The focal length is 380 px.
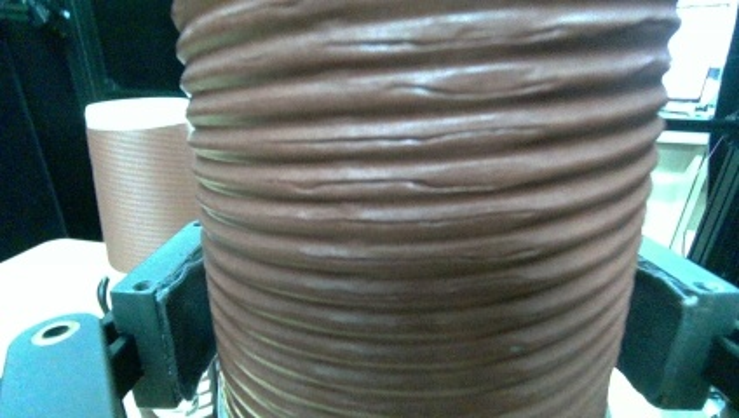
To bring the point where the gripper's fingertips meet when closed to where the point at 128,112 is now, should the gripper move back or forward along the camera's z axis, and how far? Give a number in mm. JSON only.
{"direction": "forward", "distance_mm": 127}

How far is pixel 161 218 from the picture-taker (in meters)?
0.24

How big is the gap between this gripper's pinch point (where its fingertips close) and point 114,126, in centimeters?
20.5

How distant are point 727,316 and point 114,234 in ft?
0.98

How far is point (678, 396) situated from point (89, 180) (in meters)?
1.64

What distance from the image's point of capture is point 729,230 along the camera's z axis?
1123mm

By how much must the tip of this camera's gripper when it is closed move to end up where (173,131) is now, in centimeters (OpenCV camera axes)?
(-13.2, -5.5, 12.6)

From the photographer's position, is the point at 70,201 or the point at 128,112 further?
the point at 70,201

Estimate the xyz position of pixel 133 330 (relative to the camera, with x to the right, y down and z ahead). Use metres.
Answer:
(-0.039, 0.020, 0.063)

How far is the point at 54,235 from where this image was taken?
1247mm

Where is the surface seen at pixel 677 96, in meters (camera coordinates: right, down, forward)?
(1.299, -0.472, 1.582)

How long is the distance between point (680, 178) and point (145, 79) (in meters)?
2.03

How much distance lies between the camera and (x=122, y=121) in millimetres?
227

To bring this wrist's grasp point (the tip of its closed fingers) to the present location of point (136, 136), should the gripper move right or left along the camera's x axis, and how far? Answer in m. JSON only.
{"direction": "left", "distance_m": 0.149}

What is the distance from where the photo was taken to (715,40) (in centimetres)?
146.9

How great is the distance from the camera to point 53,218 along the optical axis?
1237 mm

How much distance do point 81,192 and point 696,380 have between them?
1631 millimetres

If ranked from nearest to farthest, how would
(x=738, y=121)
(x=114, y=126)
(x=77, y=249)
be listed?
1. (x=114, y=126)
2. (x=77, y=249)
3. (x=738, y=121)

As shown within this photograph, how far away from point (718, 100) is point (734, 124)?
9.0 cm

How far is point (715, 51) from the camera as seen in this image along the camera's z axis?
1479 millimetres

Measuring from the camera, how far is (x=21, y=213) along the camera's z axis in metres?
1.16

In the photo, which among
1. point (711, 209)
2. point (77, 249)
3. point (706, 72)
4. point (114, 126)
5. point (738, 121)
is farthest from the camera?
point (706, 72)

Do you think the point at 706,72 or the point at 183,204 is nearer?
the point at 183,204

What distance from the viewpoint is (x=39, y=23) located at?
1087mm

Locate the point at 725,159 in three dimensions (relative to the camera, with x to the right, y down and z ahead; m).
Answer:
(1.053, -0.145, 1.110)

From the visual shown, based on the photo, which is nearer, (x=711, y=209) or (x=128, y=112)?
(x=128, y=112)

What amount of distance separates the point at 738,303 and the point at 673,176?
1837 millimetres
